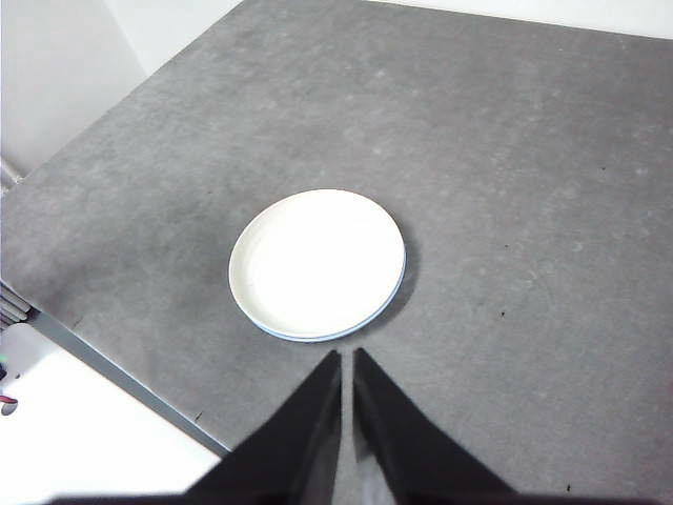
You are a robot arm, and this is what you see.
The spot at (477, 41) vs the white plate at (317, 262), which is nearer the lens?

The nearer to the camera, of the spot at (477, 41) and the white plate at (317, 262), is the white plate at (317, 262).

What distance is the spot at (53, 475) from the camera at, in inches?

In camera coordinates, the spot at (53, 475) has a depth of 19.0 in.

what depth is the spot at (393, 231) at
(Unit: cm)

From the viewpoint of this photo, the spot at (393, 231) is 54.8 cm away.

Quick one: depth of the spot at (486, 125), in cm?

The spot at (486, 125) sits 64.9 cm from the camera.

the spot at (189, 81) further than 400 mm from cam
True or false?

True.

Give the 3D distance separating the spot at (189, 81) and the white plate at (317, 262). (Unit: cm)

The straight-line distance between the spot at (189, 81) and the white plate at (317, 262) is 49.3 cm.

